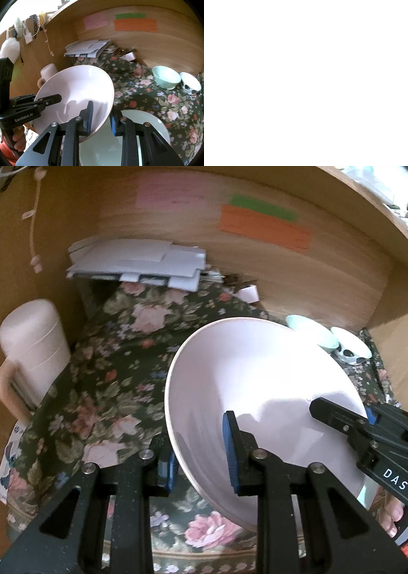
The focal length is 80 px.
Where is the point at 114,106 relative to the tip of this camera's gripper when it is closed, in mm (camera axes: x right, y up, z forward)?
(46, -31, 112)

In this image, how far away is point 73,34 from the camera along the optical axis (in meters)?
0.411

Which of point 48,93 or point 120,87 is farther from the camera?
point 120,87

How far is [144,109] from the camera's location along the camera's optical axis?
20.2cm

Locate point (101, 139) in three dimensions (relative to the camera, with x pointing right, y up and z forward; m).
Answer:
(0.003, -0.134, 0.162)

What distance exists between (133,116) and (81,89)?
14.1 cm

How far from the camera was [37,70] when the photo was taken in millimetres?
282

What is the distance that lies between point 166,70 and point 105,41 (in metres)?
0.325

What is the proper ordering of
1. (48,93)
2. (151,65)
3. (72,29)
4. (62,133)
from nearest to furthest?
(62,133) → (48,93) → (151,65) → (72,29)

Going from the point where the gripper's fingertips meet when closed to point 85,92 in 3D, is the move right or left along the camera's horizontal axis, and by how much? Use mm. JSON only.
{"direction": "left", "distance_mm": 31}

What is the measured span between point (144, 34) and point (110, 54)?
0.626 ft

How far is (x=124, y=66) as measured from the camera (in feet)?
1.010

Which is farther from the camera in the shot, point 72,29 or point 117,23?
point 72,29

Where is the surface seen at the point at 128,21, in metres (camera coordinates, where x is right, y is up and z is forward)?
(0.131, 0.285, 0.253)

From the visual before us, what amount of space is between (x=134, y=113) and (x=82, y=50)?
0.319m

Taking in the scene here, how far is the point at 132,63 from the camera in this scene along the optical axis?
0.994ft

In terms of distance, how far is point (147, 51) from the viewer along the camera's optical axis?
30.4 cm

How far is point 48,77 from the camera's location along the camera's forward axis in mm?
286

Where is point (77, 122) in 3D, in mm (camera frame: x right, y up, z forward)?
(-23, -38, 71)

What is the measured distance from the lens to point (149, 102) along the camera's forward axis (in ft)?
0.703

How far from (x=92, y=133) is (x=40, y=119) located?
0.109 metres

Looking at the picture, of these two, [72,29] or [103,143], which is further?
[72,29]

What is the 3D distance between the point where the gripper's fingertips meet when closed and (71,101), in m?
0.074

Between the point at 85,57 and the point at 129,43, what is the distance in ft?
0.726

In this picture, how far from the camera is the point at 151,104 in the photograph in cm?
20.7

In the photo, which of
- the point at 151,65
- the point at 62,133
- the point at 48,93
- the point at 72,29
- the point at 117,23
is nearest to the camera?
the point at 62,133

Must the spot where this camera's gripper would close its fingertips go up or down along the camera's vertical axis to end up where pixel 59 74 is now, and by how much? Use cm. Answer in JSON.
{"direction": "up", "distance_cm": 6.0}
